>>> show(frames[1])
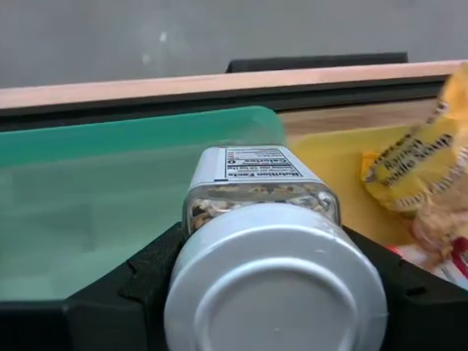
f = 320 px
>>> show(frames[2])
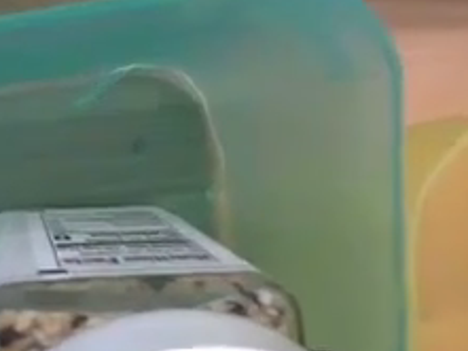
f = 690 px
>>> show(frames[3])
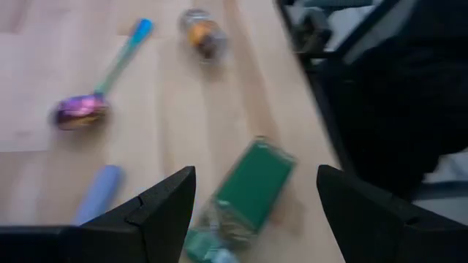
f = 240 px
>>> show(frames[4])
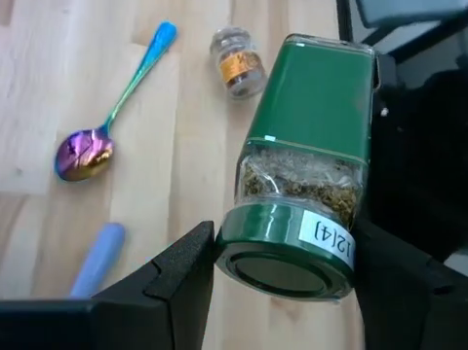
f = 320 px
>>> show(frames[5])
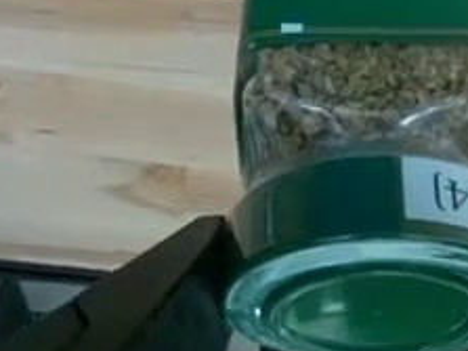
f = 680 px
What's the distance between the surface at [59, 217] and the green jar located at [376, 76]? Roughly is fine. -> Around 0.23 metres, point to point.
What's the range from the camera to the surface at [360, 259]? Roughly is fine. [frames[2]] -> 0.18 metres from the camera.
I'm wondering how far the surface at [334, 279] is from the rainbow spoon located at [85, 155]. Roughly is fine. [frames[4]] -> Just about 0.21 metres.
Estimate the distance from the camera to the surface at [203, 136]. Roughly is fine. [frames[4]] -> It's about 0.29 metres away.
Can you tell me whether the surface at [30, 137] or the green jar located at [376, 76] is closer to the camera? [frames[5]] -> The green jar located at [376, 76] is nearer the lens.
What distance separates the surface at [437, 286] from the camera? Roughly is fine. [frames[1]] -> The depth is 0.06 metres.
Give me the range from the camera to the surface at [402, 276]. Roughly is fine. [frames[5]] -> Roughly 0.09 metres.
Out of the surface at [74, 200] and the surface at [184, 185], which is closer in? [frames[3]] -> The surface at [184, 185] is the nearer one.
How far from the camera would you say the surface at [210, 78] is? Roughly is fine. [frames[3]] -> Somewhere near 0.28 metres.
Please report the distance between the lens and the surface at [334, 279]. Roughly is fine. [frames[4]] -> 0.09 metres or so.
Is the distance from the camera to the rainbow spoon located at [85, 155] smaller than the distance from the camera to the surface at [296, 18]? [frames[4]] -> Yes.
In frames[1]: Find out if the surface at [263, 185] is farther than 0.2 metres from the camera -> No.
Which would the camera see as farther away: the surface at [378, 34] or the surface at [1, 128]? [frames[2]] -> The surface at [378, 34] is farther.
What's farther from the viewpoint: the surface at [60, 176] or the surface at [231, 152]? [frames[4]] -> It would be the surface at [231, 152].
